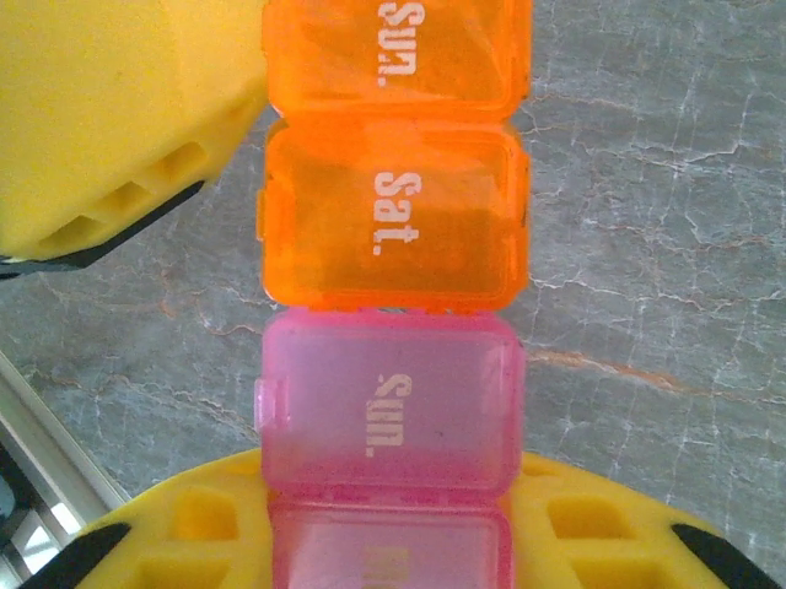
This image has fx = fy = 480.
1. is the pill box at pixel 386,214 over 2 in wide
Nope
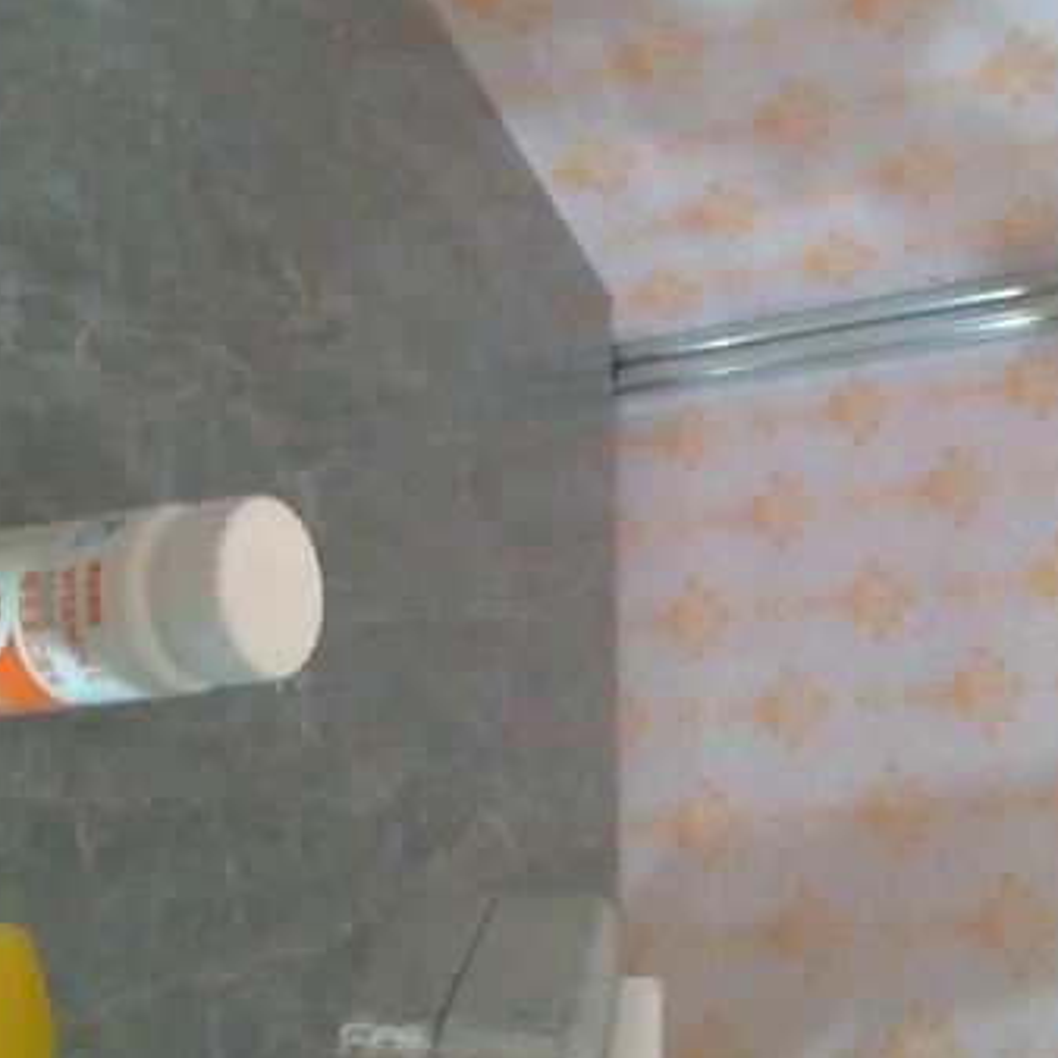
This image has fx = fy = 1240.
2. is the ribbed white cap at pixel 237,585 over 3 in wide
Nope
